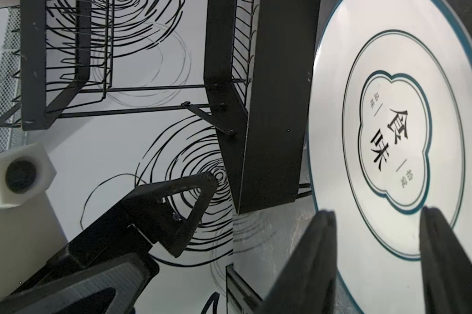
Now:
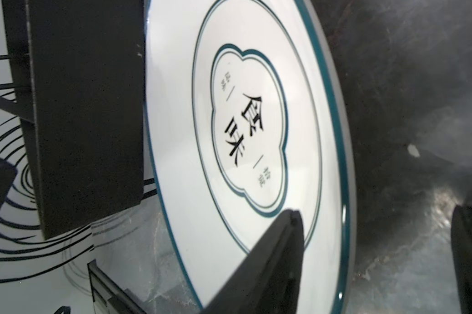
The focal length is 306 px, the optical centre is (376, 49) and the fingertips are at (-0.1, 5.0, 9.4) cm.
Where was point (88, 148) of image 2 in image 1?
[272, 148]
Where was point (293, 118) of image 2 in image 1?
[437, 127]
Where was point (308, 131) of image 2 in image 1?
[451, 137]
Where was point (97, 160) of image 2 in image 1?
[275, 159]
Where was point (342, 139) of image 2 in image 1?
out of view
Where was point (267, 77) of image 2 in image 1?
[414, 94]
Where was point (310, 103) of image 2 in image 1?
[455, 113]
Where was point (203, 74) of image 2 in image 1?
[353, 96]
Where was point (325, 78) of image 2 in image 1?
out of view
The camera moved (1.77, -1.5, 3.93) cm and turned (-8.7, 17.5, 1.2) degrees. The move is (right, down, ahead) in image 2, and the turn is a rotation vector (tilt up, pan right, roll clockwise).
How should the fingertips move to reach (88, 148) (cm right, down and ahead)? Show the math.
In image 1: (272, 148)
Lens distortion: small
Corrected for the turn = (272, 148) rotated by (8.7, -17.5, -1.2) degrees = (161, 114)
Parallax in x = 161 - 88 = 73 px
Pixels from centre = 161 - 376 = -215 px
Depth = (focal length * move right - pixels from centre * move ahead) / parallax = (306 * 1.77 - (-215) * 3.93) / 73 = (541.62 - (-844.95)) / 73 = 1386.57 / 73 = 19.0 cm
Right of the camera ~ -17.9 cm
Down from the camera ~ 5.7 cm
From the fingertips = (right, down, depth) - fingertips = (-17.9, 5.7, 19.0) - (-0.1, 5.0, 9.4) = (-17.8, 0.7, 9.6) cm
Between the fingers? no
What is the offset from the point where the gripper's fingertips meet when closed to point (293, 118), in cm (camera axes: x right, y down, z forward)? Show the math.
In image 1: (437, 127)
Lens distortion: small
Corrected for the turn = (437, 127) rotated by (8.7, -17.5, -1.2) degrees = (343, 78)
Parallax in x = 343 - 293 = 50 px
Pixels from centre = 343 - 376 = -33 px
Depth = (focal length * move right - pixels from centre * move ahead) / parallax = (306 * 1.77 - (-33) * 3.93) / 50 = (541.62 - (-129.69)) / 50 = 671.31 / 50 = 13.4 cm
Right of the camera ~ -3.6 cm
Down from the camera ~ 2.8 cm
From the fingertips = (right, down, depth) - fingertips = (-3.6, 2.8, 13.4) - (-0.1, 5.0, 9.4) = (-3.5, -2.2, 4.0) cm
Between the fingers? no
